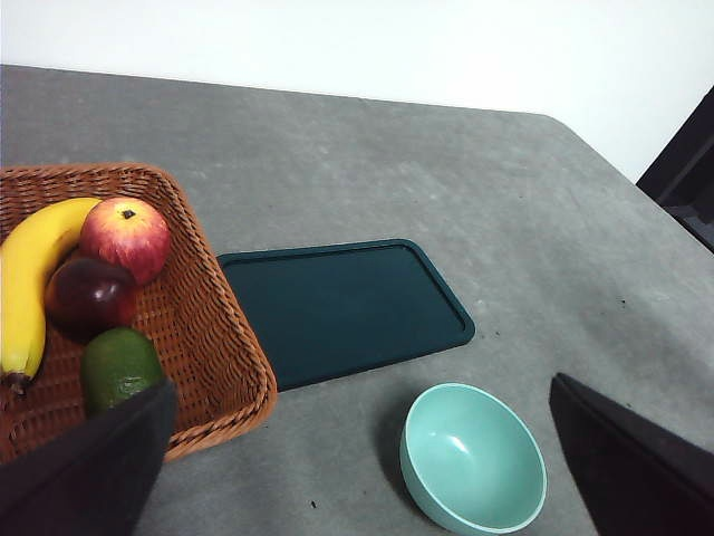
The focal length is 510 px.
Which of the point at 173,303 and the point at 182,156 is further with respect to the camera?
the point at 182,156

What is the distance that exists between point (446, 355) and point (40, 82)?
598mm

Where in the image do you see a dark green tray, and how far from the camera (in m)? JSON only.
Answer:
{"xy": [341, 306], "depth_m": 0.535}

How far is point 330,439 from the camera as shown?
0.426 m

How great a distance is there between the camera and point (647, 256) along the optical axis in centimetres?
85.9

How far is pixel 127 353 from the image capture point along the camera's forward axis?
1.137 feet

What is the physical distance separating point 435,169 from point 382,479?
21.22 inches

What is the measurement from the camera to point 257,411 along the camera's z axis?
352mm

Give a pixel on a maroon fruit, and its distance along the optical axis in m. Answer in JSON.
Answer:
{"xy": [90, 297], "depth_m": 0.367}

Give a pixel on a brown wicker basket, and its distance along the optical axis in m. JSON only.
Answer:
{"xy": [212, 323], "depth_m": 0.411}

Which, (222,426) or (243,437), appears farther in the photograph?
(243,437)

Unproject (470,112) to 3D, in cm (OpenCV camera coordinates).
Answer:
(21.6, -32.2, 104.8)

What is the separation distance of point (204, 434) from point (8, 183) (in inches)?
11.19

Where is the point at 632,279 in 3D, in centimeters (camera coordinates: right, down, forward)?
(41.1, 1.7, 78.5)

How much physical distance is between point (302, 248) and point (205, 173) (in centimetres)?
16.0

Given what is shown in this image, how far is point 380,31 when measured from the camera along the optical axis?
83.5 centimetres

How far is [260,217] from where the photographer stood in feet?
1.957

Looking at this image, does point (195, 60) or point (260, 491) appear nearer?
point (260, 491)

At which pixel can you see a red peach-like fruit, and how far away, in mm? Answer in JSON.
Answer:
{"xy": [125, 236], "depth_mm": 406}

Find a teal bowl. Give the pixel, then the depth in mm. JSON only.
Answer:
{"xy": [473, 457], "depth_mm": 447}

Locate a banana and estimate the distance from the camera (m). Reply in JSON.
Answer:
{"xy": [29, 285], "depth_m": 0.375}

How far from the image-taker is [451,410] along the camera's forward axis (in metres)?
0.450

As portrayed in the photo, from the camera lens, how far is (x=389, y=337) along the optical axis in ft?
1.727
